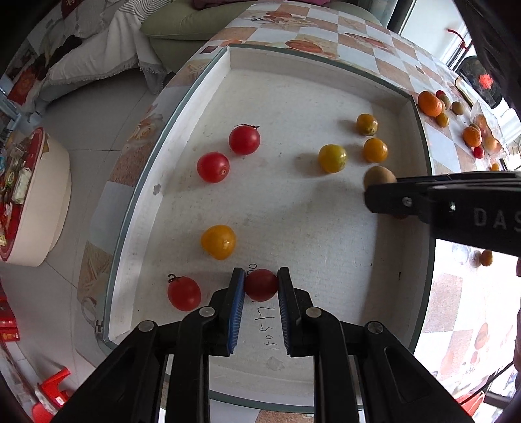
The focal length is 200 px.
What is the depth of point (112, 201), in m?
0.145
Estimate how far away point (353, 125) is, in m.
0.161
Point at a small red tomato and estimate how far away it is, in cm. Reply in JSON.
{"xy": [212, 165], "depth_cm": 12.6}
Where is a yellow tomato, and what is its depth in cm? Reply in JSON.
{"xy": [218, 241], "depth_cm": 11.4}
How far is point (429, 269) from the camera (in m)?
0.102
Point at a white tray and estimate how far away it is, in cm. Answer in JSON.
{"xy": [364, 266], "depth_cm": 13.1}
